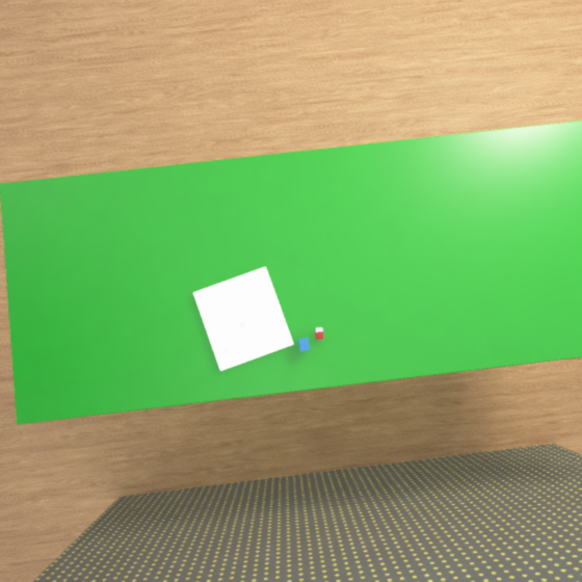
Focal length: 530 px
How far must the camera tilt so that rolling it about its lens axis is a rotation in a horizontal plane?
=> roughly 5 deg
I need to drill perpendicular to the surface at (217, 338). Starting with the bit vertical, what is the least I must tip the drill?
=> roughly 0 deg
